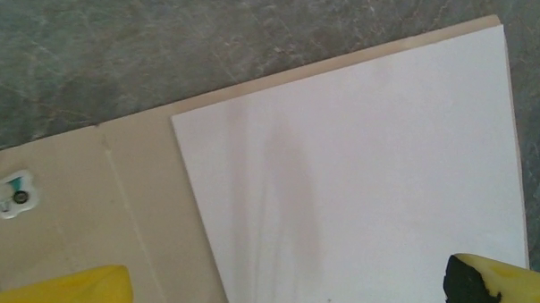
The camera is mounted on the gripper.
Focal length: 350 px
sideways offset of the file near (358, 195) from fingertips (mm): 34 right
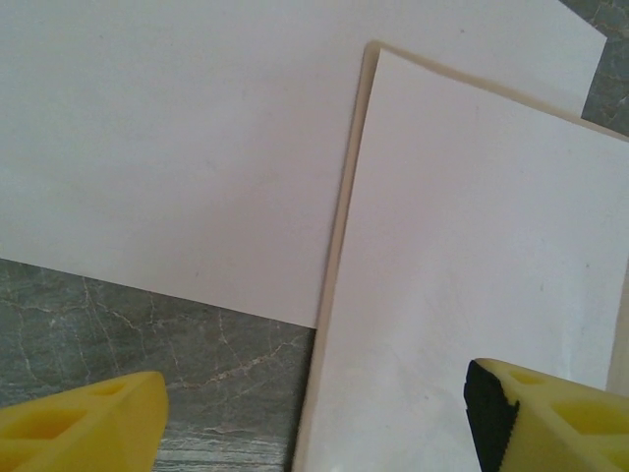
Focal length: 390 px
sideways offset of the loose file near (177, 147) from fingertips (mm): 56 left
